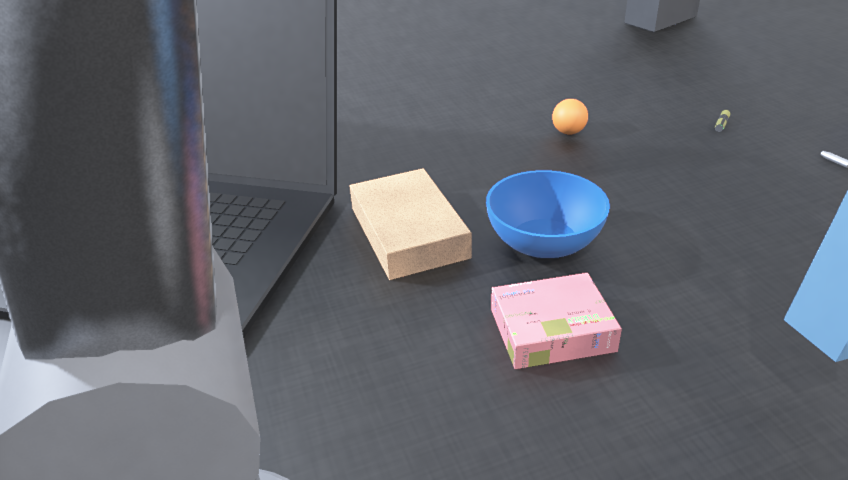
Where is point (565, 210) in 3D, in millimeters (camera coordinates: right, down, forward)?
(142, -30, 672)

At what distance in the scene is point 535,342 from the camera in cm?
50.9

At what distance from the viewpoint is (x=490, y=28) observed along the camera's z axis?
1155mm

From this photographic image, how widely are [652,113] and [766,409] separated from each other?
482 millimetres

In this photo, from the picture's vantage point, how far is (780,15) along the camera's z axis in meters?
1.139

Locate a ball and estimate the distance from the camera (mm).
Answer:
(570,116), 801 mm

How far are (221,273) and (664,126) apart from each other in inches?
26.50

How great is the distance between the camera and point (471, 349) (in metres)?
0.542

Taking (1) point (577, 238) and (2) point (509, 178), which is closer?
(1) point (577, 238)

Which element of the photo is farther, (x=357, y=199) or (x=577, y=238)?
(x=357, y=199)

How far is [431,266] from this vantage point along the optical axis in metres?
0.626

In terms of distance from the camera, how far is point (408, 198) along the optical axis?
67.1 cm

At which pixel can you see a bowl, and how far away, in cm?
(547,212), 67.8 cm

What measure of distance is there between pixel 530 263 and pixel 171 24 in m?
0.477

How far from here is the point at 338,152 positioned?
821 mm

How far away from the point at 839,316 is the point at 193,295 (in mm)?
395

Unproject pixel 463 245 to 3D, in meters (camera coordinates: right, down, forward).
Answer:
(0.037, 0.005, 0.625)

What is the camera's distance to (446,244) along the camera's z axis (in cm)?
61.7
